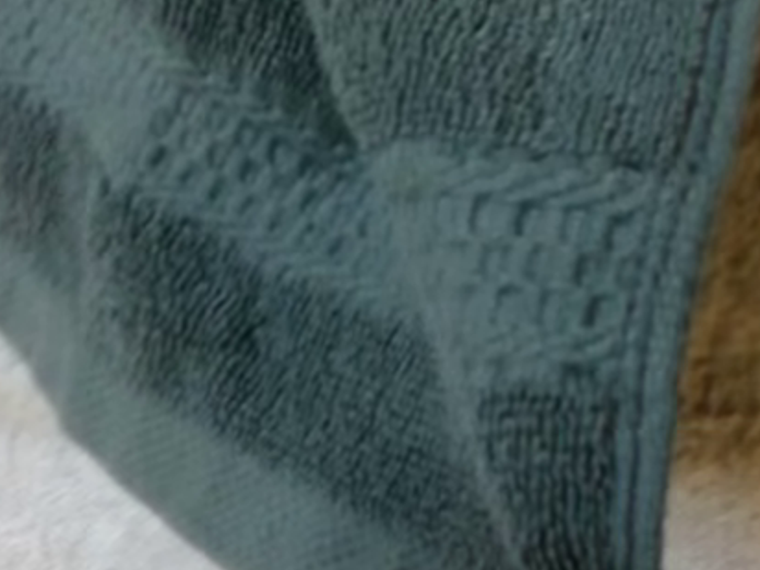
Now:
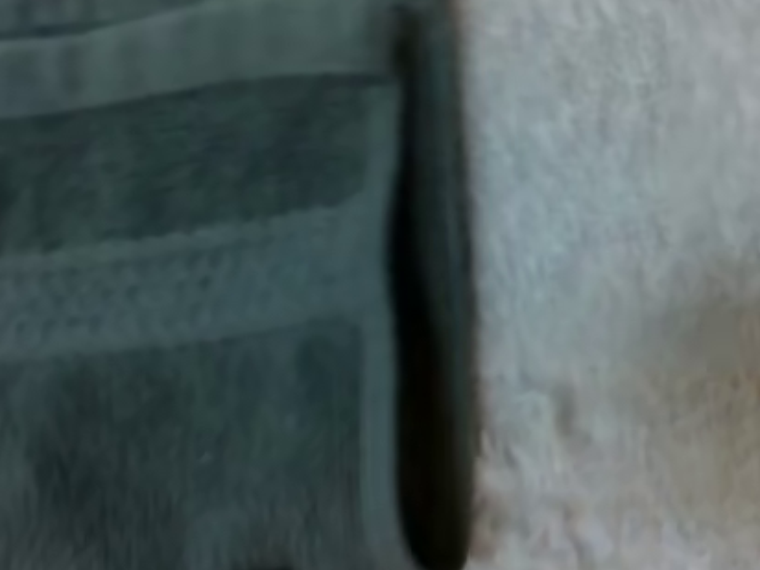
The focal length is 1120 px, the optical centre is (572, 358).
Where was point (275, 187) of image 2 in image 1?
out of view
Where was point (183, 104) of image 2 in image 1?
out of view
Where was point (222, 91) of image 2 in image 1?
out of view
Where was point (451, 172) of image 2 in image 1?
out of view
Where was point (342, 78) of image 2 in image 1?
out of view
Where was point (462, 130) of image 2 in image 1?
out of view
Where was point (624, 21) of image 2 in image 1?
out of view
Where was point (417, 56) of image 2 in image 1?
out of view
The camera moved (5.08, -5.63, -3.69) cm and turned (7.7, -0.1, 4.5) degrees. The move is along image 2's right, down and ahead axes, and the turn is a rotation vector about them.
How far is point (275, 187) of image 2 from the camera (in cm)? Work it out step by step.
In image 1: out of view, so can't triangulate
Depth by eye ~ 24.1 cm
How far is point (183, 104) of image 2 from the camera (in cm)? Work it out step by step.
In image 1: out of view, so can't triangulate
Depth by eye ~ 24.6 cm
